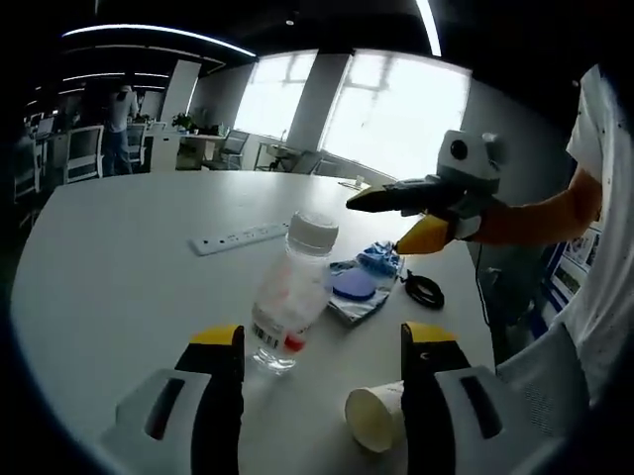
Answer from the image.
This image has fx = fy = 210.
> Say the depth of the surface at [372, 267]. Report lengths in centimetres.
Approx. 45.6 centimetres.
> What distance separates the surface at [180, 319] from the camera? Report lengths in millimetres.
Approx. 199 millimetres.
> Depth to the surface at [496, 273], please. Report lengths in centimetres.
Approx. 148.6 centimetres.
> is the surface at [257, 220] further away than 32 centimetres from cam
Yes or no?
Yes.
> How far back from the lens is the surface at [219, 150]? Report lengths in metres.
Approx. 2.774 metres.
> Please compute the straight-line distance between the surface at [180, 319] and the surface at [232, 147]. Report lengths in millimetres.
Approx. 3164 millimetres.
